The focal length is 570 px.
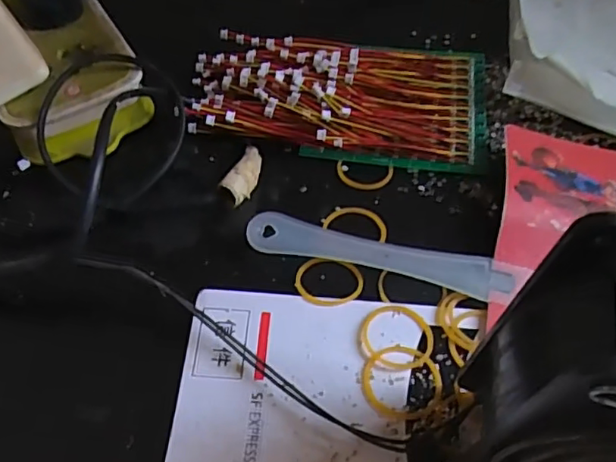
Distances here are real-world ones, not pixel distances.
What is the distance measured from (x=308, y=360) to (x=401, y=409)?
0.041m

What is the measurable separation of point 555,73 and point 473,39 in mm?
79

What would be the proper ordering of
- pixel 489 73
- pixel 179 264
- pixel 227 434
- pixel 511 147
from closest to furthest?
pixel 227 434, pixel 179 264, pixel 511 147, pixel 489 73

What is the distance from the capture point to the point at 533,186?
27.4cm

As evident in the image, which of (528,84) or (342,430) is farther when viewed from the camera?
(528,84)

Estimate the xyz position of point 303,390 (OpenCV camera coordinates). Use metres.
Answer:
(-0.002, 0.063, 0.228)

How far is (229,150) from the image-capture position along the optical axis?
314 mm

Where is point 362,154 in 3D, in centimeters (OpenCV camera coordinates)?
(2.9, -4.1, 30.8)

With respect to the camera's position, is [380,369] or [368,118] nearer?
[380,369]

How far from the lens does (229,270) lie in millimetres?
267

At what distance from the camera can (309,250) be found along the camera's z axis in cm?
26.7

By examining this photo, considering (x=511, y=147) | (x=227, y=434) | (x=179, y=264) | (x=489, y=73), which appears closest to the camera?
(x=227, y=434)

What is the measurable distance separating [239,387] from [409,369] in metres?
0.069

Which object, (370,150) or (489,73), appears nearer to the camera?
(370,150)

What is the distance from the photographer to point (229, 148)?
0.314 metres

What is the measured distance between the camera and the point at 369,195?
0.297 meters

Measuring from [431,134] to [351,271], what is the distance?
99 mm

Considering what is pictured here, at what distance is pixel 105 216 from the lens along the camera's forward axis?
10.66 inches

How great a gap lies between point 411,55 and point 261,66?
91 mm

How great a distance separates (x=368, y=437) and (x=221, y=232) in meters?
0.117

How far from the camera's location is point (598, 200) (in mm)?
283

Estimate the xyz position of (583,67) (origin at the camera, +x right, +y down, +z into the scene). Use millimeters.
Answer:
(151, -90, 320)

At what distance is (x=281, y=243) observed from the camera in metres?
0.267
